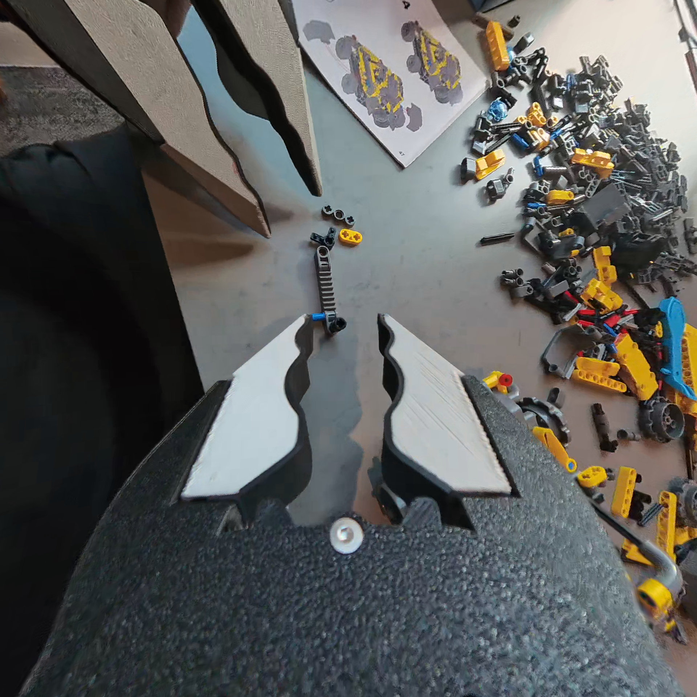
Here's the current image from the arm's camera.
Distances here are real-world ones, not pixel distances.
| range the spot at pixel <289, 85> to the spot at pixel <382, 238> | 10 cm |
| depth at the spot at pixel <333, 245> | 19 cm |
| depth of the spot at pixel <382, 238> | 20 cm |
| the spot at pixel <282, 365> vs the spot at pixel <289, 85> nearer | The spot at pixel <282, 365> |
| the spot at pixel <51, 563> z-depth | 14 cm |
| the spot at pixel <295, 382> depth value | 10 cm |
